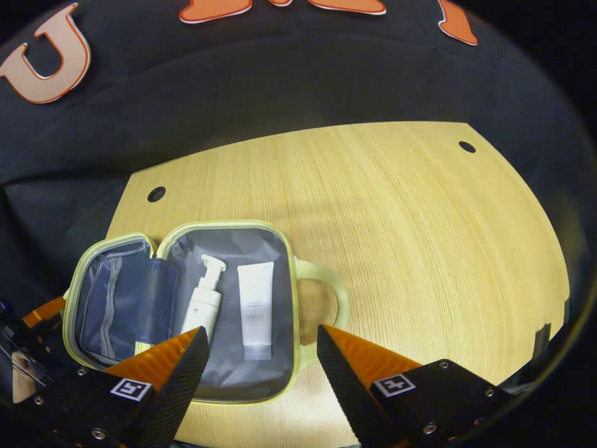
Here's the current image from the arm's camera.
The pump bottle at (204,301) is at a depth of 29.0 cm.
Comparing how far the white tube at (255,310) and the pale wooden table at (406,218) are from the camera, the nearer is the white tube.
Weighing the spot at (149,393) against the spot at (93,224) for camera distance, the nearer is the spot at (149,393).
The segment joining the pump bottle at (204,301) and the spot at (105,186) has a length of 51.6 cm.
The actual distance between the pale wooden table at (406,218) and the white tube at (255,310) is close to 33.1 cm.
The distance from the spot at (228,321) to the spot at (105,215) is 52.3 cm.
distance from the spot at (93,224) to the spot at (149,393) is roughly 67.1 cm
